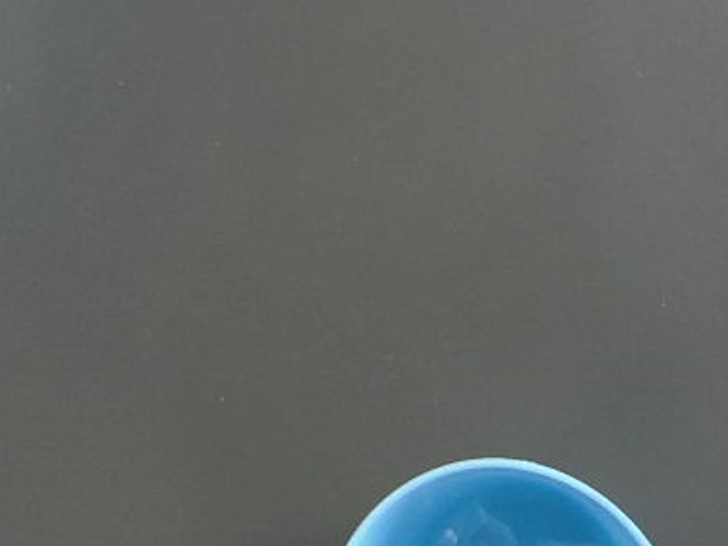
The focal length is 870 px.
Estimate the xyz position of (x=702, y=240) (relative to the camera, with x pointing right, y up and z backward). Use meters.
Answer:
(0.105, 0.010, -0.263)

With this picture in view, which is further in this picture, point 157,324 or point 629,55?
point 157,324

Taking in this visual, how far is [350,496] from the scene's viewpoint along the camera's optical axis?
0.28m

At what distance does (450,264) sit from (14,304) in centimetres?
15.4

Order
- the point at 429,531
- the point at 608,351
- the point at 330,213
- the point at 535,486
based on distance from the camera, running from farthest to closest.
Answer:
the point at 330,213 → the point at 608,351 → the point at 429,531 → the point at 535,486

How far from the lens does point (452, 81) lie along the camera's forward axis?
29.0 cm

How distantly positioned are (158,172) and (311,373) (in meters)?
0.09

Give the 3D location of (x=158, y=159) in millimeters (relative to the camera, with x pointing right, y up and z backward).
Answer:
(-72, 40, -310)

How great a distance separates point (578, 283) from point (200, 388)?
128mm

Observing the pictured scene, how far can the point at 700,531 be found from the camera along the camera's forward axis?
0.25 m

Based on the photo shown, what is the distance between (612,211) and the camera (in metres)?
0.27

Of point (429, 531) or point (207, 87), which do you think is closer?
point (429, 531)

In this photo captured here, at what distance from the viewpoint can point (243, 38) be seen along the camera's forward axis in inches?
12.24

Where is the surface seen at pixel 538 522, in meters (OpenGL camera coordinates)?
(0.050, -0.070, -0.247)

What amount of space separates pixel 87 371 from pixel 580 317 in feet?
0.54

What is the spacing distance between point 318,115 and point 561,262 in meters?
0.10

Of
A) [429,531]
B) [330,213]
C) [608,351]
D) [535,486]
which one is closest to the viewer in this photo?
[535,486]

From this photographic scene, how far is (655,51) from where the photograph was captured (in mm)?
276

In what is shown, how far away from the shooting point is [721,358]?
256mm

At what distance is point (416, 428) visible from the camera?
0.27m

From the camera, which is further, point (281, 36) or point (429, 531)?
point (281, 36)

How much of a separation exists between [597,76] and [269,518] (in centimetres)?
17.7

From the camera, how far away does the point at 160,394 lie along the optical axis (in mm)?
295
